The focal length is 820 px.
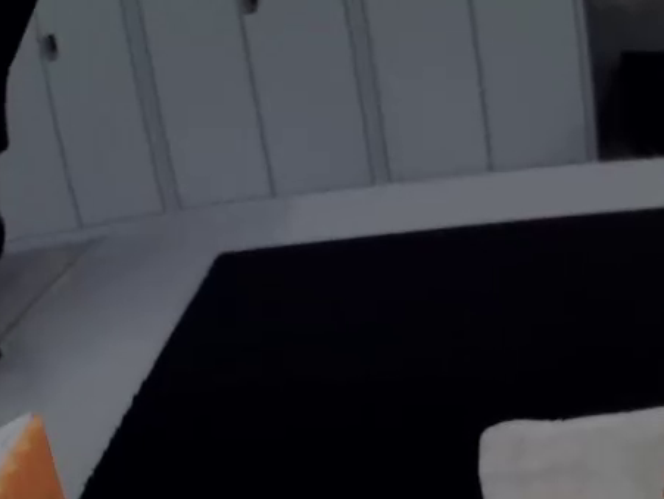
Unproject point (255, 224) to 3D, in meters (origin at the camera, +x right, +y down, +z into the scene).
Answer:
(-0.101, -0.033, 1.066)

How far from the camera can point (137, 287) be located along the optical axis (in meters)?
0.909

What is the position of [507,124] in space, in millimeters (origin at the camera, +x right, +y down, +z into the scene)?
(792, -578, 3600)

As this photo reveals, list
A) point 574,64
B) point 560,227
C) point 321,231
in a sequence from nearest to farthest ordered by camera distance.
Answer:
point 560,227
point 321,231
point 574,64

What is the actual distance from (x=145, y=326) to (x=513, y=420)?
41.9 centimetres

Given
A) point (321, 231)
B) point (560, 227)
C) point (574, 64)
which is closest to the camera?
point (560, 227)

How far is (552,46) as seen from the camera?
3.430 metres

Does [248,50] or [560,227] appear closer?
[560,227]

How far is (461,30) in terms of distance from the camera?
3450 millimetres

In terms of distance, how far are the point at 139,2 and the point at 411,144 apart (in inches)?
57.31

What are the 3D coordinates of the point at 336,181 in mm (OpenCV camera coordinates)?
(20, -317, 3793)

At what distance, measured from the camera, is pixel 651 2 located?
3815 millimetres

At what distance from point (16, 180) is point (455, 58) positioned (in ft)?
7.517

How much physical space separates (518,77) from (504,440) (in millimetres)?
3240

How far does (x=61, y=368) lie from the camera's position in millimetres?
730

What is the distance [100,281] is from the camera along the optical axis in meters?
0.947

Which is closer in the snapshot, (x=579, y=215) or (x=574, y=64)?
(x=579, y=215)

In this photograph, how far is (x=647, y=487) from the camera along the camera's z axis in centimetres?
41.2

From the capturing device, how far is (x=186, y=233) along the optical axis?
1.079 meters

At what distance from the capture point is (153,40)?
359.7 centimetres

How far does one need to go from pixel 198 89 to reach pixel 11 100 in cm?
102.3

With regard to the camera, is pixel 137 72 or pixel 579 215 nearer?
pixel 579 215

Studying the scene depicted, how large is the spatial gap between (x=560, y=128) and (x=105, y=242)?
9.410 feet
